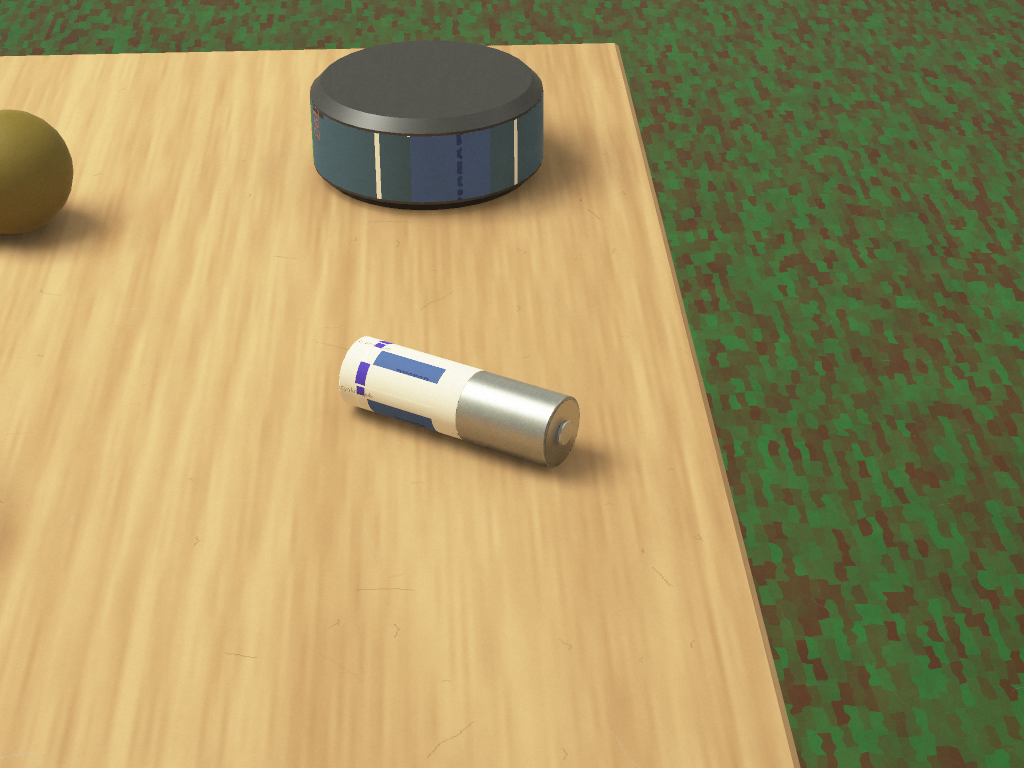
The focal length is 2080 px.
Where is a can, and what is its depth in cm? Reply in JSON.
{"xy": [427, 124], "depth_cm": 72.3}
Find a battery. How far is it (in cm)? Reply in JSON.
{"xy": [460, 401], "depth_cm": 59.1}
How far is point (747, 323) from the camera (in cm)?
265.9
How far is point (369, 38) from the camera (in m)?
3.561
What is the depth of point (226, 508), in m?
0.574
